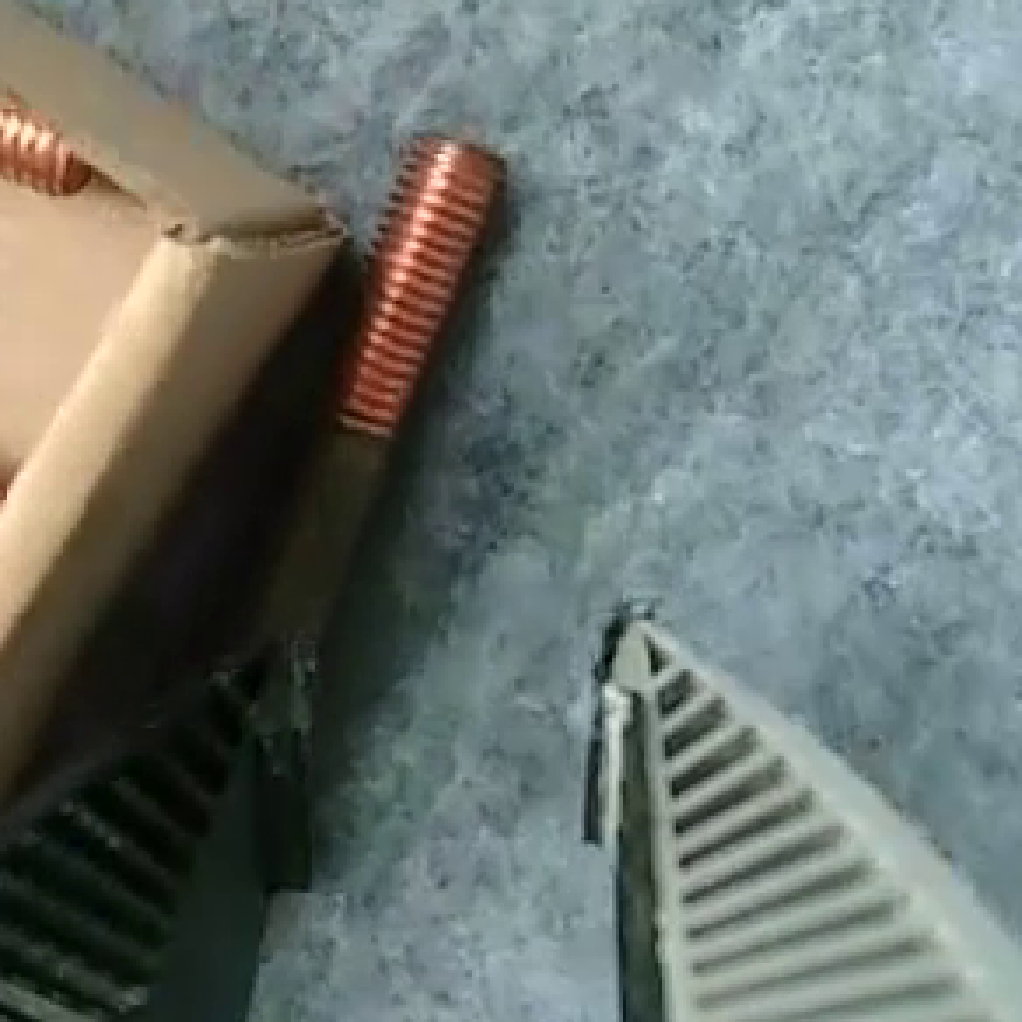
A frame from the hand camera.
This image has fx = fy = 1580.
Question: Range to the copper-coloured threaded bolt near (449, 190)? Report lengths in cm. Number only.
Answer: 14.1

Question: Could you tell me how long the copper-coloured threaded bolt near (449, 190) is in the real world? Report lengths in cm. Number only.
Answer: 2.8

